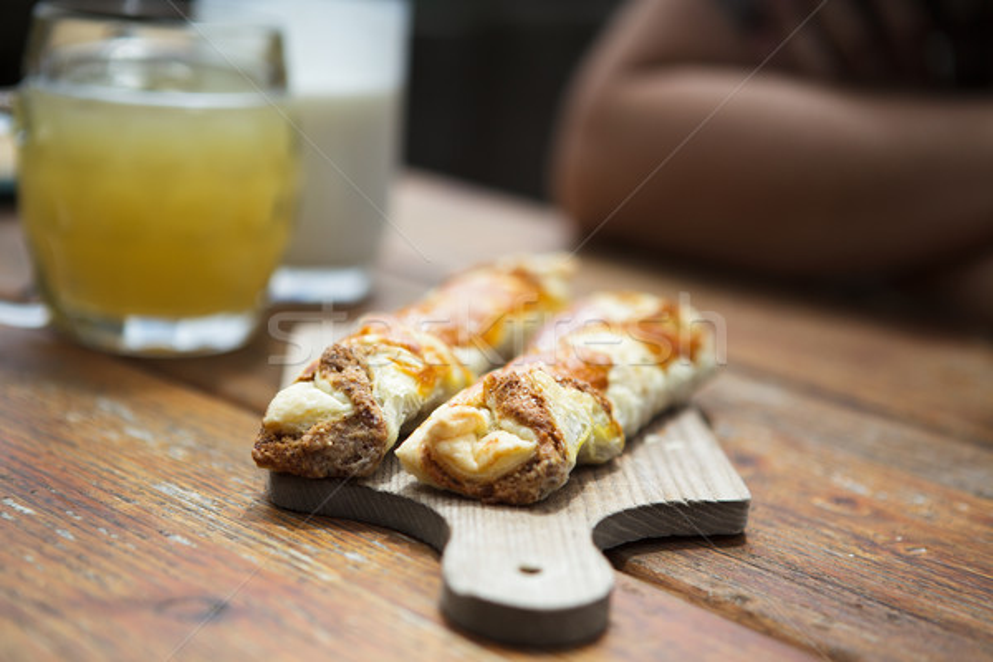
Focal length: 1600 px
Between the cutting board handle at x=525, y=576 and the golden brown pastry roll at x=563, y=399, the more distant from the lens is the golden brown pastry roll.
Straight-line distance, the golden brown pastry roll at x=563, y=399 to the wooden cutting board at x=543, y=537: 5.2 centimeters.
As the crow flies, the spot at x=303, y=457 to the cutting board handle at x=525, y=576 is 7.7 centimeters.
The photo places the spot at x=676, y=522 at a depth of 44.5 centimeters.
Ranking the wooden cutting board at x=543, y=537 and the spot at x=512, y=343 by depth, the farther comes out as the spot at x=512, y=343.
From the spot at x=73, y=525 to the spot at x=676, y=522 it is 16.2 centimeters.
The z-distance from the camera to the spot at x=73, y=525 is 42.1 centimeters.
